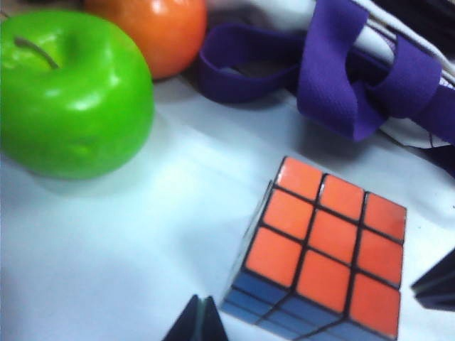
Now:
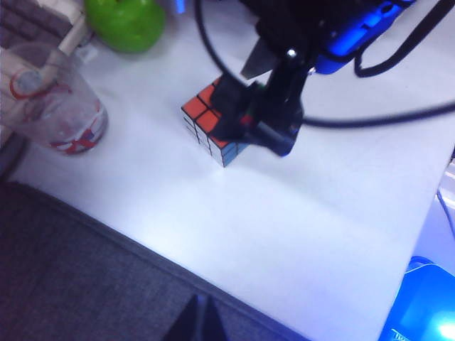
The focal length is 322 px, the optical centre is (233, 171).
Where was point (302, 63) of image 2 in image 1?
moved
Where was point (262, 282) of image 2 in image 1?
out of view
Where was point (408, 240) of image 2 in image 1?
out of view
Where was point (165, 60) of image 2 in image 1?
[137, 200]
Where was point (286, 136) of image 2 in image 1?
moved
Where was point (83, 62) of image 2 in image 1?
out of view
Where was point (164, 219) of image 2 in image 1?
out of view
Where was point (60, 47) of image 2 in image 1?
out of view
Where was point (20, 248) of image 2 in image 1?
out of view
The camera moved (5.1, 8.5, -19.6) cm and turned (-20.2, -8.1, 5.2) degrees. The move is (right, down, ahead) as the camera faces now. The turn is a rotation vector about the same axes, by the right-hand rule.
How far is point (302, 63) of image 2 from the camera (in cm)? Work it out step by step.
Same point in image 1: it moved, so can't triangulate
Estimated depth ≈ 19.2 cm
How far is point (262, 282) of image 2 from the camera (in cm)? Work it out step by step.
Same point in image 1: out of view, so can't triangulate
Estimated depth ≈ 31.4 cm
